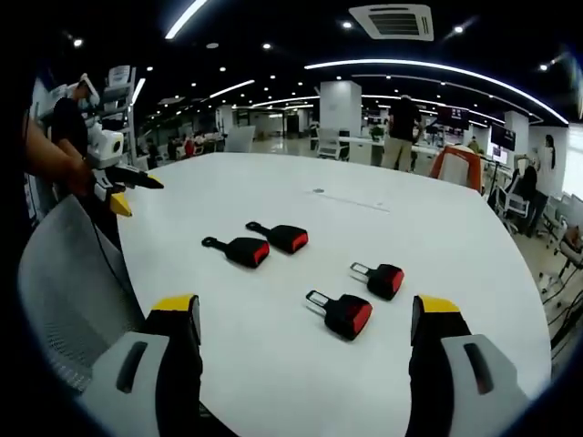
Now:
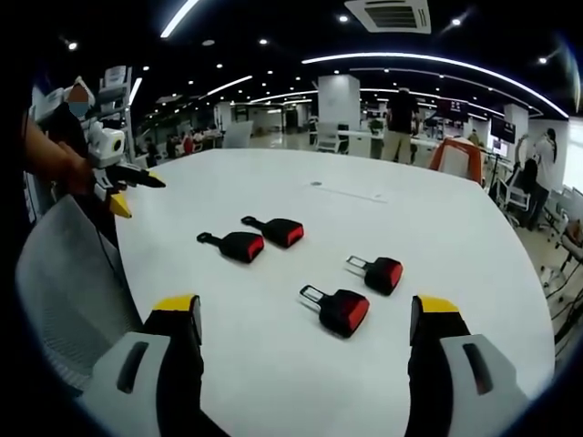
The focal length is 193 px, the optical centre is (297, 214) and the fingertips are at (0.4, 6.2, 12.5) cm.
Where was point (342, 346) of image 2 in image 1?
[345, 348]
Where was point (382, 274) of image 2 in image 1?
[384, 280]
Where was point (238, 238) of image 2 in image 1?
[243, 243]
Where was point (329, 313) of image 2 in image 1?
[334, 317]
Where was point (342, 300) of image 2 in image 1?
[346, 305]
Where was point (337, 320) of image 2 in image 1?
[341, 324]
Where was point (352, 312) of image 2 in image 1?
[356, 316]
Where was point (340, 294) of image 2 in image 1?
[344, 299]
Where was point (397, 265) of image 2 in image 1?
[399, 272]
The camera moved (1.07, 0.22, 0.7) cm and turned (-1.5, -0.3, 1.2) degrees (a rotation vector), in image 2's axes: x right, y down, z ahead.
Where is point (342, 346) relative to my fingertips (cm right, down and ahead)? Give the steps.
In image 1: (345, 348)
Lens distortion: too large to triangulate
Depth by eye ≈ 17.4 cm
Right of the camera ≈ 5.0 cm
Down from the camera ≈ 14.7 cm
From the fingertips = (right, down, depth) − fingertips = (5.0, 14.7, 17.4) − (0.4, 6.2, 12.5) = (4.6, 8.5, 4.9) cm
Would closing now pinch that exact spot? no
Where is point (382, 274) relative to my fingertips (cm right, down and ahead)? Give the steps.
In image 1: (384, 280)
Lens distortion: too large to triangulate
Depth by eye ≈ 23.6 cm
Right of the camera ≈ 11.5 cm
Down from the camera ≈ 8.2 cm
From the fingertips = (right, down, depth) − fingertips = (11.5, 8.2, 23.6) − (0.4, 6.2, 12.5) = (11.1, 2.0, 11.1) cm
Would closing now pinch that exact spot? no
